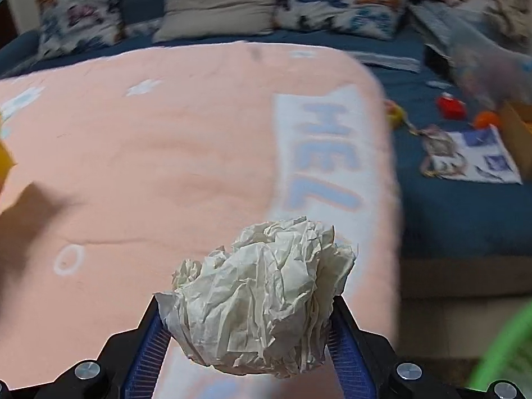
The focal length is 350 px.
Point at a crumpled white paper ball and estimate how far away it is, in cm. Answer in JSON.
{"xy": [260, 295], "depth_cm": 8.8}
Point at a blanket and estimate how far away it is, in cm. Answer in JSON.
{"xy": [131, 166], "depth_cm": 29.6}
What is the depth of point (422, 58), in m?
1.116
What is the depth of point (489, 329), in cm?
74.7
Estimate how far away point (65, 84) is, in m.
0.478
